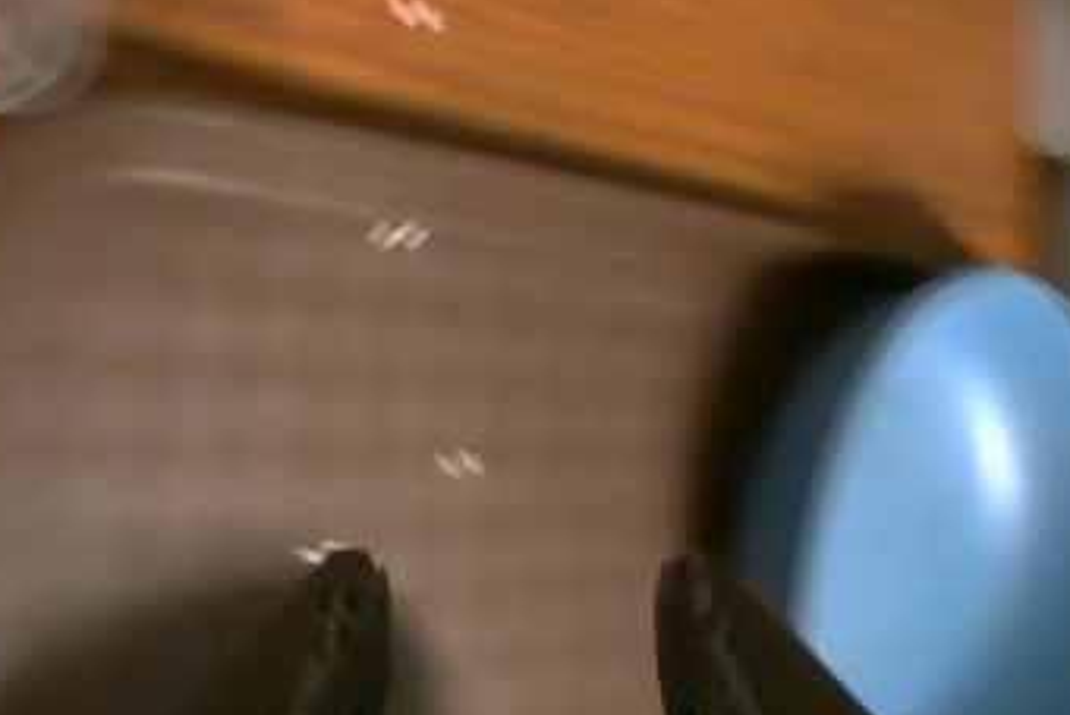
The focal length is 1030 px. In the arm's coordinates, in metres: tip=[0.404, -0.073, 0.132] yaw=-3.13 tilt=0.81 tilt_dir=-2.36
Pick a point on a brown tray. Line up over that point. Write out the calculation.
Brown tray: at (291, 335)
Spot straight below the gripper: (101, 446)
Error right in the picture ~ 0.039 m
Error up in the picture ~ 0.022 m
Picture right, in the arm's axes = (cos(yaw), sin(yaw)) = (cos(-3.13), sin(-3.13)) = (-1.000, -0.012)
Picture up, in the arm's axes = (-sin(yaw), cos(yaw)) = (0.012, -1.000)
Move = error right * picture right + error up * picture up = 0.039 * (-1.000, -0.012) + 0.022 * (0.012, -1.000) = (-0.039, -0.022) m
New position = tip + move = (0.404, -0.073) + (-0.039, -0.022) = (0.365, -0.095) m
Distance to move = sqrt((-0.039)**2 + (-0.022)**2) = 0.045 m
Already lined up (within 0.02 m)? 0.045 >= 0.02, so no
